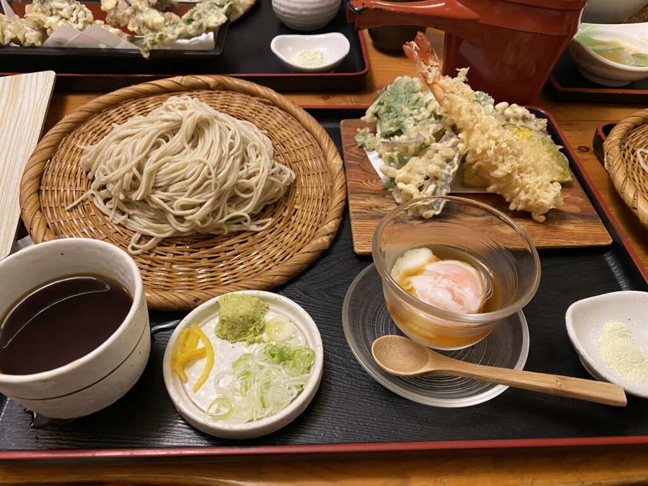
depth at the soba noodle seen at (185,173):
39.1 cm
depth at the condiment dish seen at (223,362):
32.1 cm
depth at the wooden spoon seen at (437,362):
31.2 cm
depth at the point at (183,218):
39.0 cm
depth at the tempura shrimp seen at (486,138):
39.4 cm
depth at the woven wicker basket seen at (196,254):
37.9 cm
the point at (461,209) depth:
36.5 cm
farther one between the point at (409,125) and the point at (354,385):
the point at (409,125)
